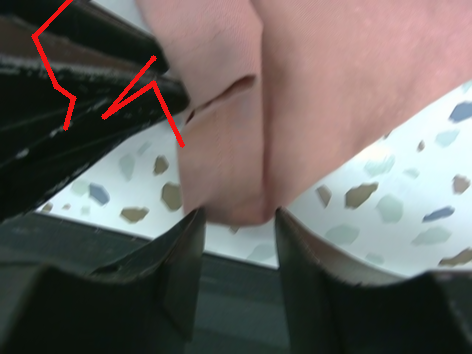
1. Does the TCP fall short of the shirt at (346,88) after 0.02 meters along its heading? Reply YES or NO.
YES
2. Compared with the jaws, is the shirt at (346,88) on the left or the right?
Easy: right.
